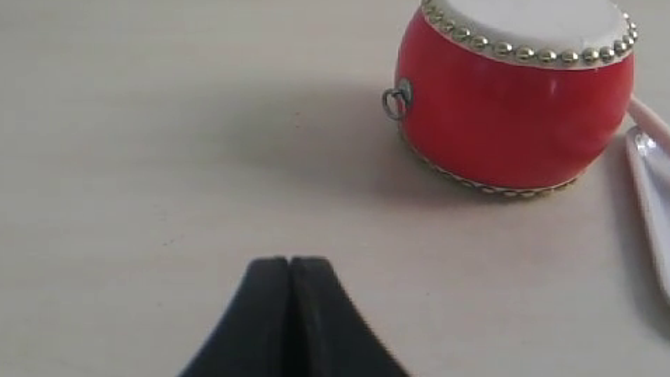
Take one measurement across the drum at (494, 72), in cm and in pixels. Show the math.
Actual size ≈ 13.4 cm
Endpoints: (404, 36), (620, 123)
Size in the image = √((620 − 404)² + (123 − 36)²) = 233 px
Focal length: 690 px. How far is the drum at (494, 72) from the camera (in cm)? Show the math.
Distance from the camera = focal length × actual size ÷ size in the image = 690 × 13.4 ÷ 233 = 39.7 cm
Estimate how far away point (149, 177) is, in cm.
42.4
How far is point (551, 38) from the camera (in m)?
0.37
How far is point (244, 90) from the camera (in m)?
0.52
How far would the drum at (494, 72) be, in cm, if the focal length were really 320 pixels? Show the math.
Distance from the camera = focal length × actual size ÷ size in the image = 320 × 13.4 ÷ 233 = 18.4 cm
